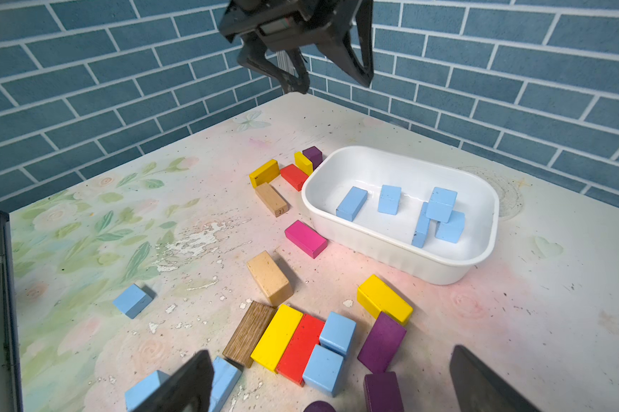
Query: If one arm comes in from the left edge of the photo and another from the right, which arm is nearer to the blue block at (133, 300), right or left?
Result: Left.
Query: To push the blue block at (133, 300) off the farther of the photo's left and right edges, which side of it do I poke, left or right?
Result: Left.
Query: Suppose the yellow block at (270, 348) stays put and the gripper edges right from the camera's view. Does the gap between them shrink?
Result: No.
